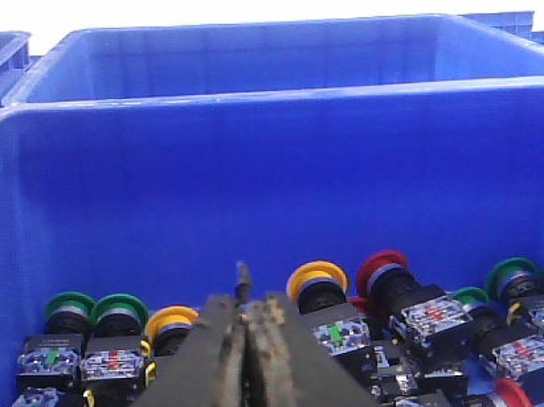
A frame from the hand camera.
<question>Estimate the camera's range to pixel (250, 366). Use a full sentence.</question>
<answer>From where the picture was taken, pixel (250, 366) is about 0.106m away.</answer>
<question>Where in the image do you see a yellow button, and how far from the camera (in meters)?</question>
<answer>(318, 280), 0.379m</answer>
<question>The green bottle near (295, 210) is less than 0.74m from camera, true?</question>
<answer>I don't see a green bottle.</answer>
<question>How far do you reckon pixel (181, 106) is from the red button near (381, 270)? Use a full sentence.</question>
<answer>A string stretched from pixel (181, 106) to the red button near (381, 270) would measure 0.165m.</answer>
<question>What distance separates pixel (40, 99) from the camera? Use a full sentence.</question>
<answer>Pixel (40, 99) sits 0.485m from the camera.</answer>
